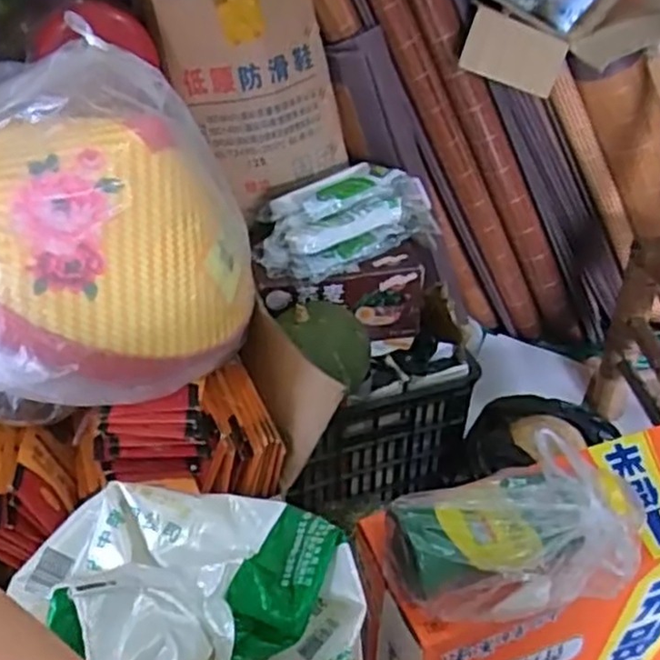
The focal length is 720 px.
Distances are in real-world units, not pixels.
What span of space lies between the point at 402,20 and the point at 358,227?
38.8 cm

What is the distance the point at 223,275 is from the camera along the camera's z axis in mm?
882

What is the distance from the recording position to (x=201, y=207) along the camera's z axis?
0.84 meters

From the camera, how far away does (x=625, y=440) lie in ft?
2.94

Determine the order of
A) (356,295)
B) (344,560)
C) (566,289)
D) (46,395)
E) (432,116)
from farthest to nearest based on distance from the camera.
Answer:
(566,289), (432,116), (356,295), (46,395), (344,560)

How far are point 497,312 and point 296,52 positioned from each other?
739 millimetres

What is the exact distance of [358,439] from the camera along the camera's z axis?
1.07 metres

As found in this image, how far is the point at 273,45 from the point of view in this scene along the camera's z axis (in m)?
1.04

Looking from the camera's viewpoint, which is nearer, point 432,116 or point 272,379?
point 272,379

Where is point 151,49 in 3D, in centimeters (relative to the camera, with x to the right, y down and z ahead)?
(-25.1, -39.4, 99.1)

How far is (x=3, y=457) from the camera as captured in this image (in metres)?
0.83

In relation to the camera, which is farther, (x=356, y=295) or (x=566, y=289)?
(x=566, y=289)

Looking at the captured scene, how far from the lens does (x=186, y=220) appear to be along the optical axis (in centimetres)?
81.0

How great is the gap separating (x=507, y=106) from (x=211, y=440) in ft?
2.65

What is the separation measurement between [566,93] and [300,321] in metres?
0.69

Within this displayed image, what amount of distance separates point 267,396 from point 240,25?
0.51m

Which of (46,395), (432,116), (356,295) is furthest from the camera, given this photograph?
(432,116)

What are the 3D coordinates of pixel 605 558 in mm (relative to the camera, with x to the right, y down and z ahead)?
(236, 196, 635)

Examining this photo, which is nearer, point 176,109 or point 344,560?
point 344,560

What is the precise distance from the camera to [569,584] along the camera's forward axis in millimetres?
665

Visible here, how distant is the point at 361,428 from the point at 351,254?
0.26m

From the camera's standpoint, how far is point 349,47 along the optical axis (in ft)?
3.73

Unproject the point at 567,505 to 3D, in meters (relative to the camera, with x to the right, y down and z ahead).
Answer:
(0.225, 0.166, 0.698)
